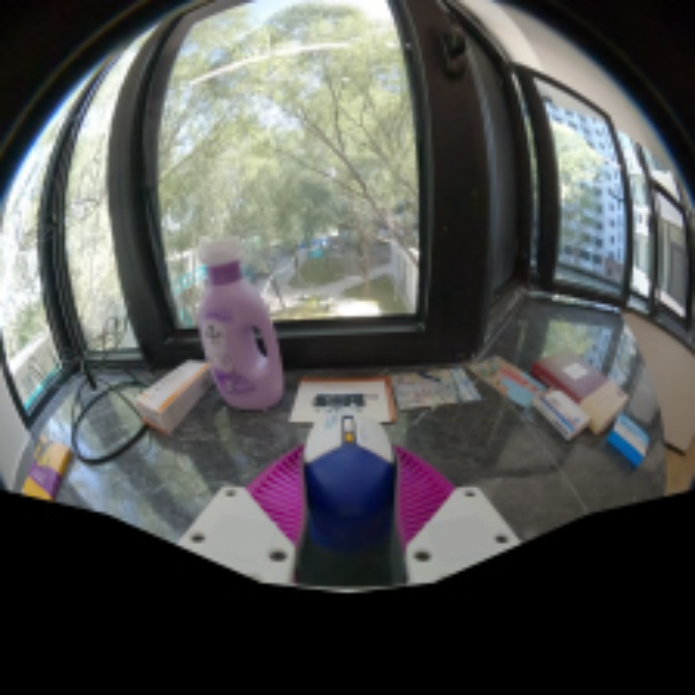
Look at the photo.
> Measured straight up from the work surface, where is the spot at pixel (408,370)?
0.0 centimeters.
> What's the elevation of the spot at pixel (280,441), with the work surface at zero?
0.0 centimeters.
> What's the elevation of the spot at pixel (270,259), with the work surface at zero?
21.2 centimeters.
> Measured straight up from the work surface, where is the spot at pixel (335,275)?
17.0 centimeters.
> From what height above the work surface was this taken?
28.5 centimeters.
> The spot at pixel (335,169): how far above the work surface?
36.9 centimeters.
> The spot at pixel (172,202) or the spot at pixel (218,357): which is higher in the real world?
The spot at pixel (172,202).
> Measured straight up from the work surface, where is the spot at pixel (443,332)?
7.2 centimeters.
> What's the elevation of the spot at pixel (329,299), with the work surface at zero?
12.2 centimeters.
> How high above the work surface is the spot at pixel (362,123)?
46.1 centimeters.
